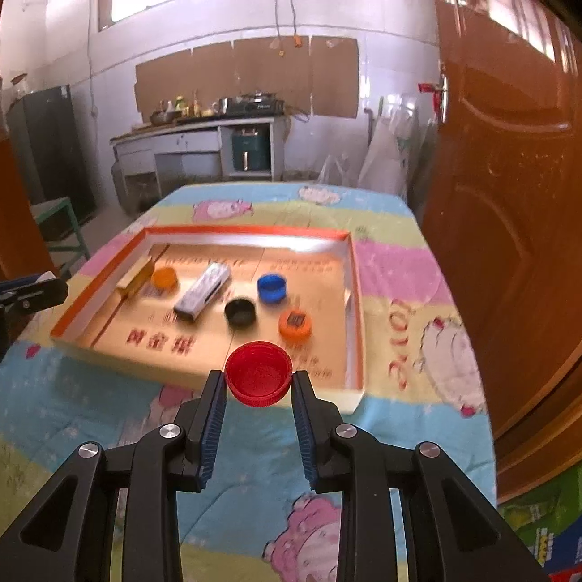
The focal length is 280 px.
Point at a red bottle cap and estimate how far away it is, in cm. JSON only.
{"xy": [258, 373], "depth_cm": 12.6}
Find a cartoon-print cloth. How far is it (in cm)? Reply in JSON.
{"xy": [409, 321], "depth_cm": 25.8}
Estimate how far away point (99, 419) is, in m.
0.193
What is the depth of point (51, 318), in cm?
28.5
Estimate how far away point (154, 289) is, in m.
0.311
